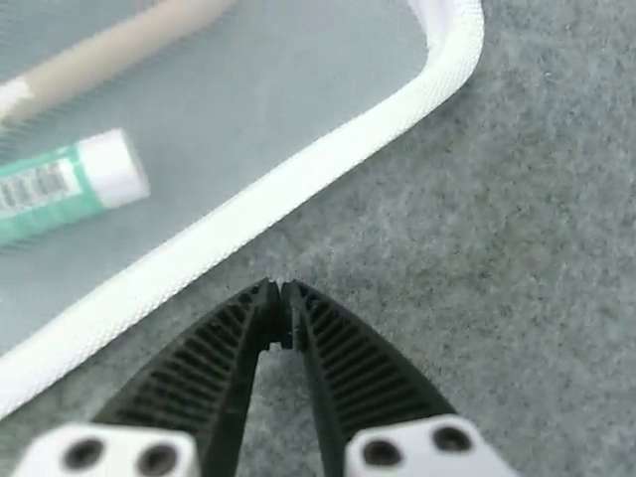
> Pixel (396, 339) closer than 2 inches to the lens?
Nope.
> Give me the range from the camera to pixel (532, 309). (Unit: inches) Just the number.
6.1
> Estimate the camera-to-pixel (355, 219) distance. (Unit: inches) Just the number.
5.8
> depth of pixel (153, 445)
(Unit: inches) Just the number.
2.9
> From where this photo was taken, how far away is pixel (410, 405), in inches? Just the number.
3.4
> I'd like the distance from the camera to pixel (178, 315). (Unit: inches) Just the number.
5.3
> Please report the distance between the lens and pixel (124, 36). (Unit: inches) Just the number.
5.5
